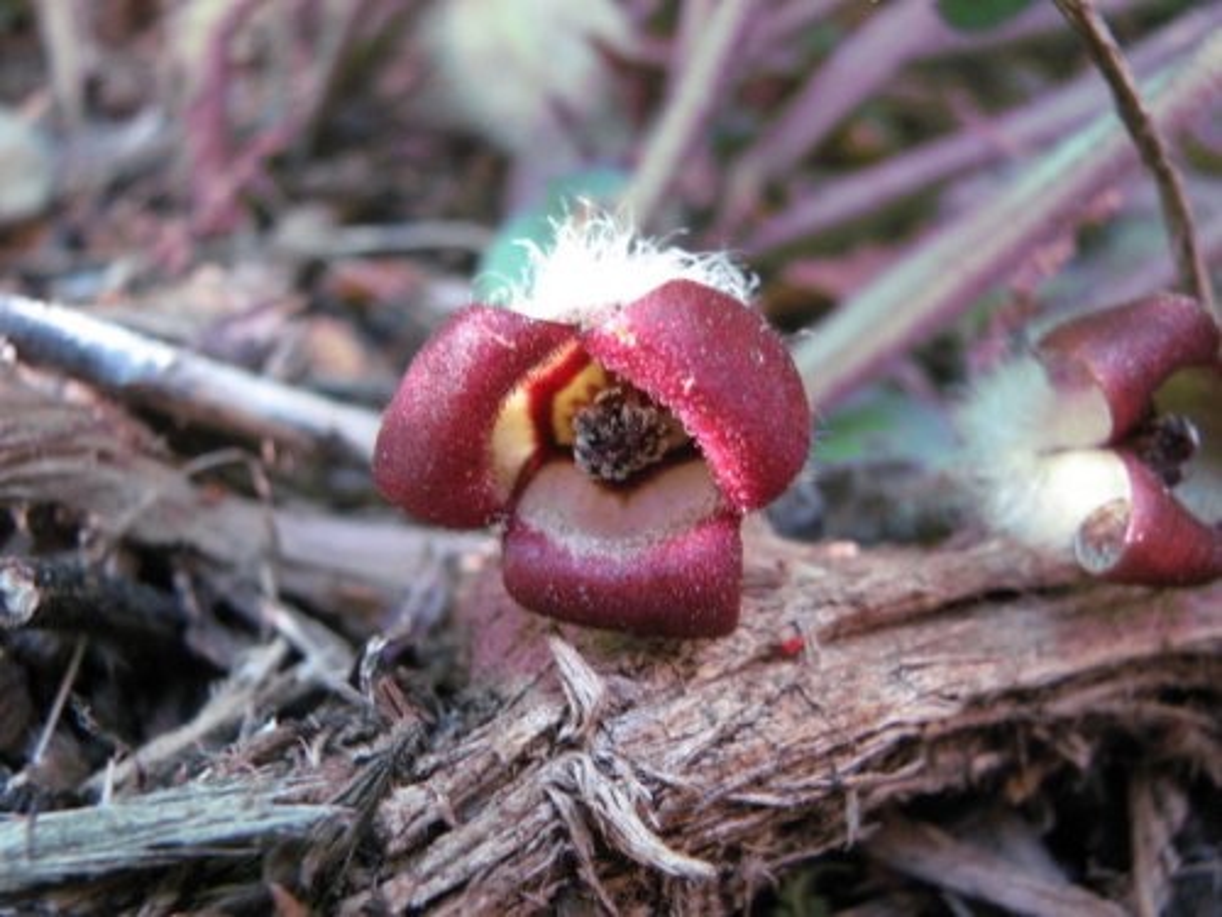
Question: Planning a pinch grasp on the wild ginger flower @ x=604, y=431: how wide is it?
Answer: 2.0 cm

Question: Compute the real length of the maroon petal @ x=626, y=551.
Answer: 1.1 cm

Question: How much distance separates the camera from the maroon petal @ x=626, y=551?
Answer: 9.3 cm

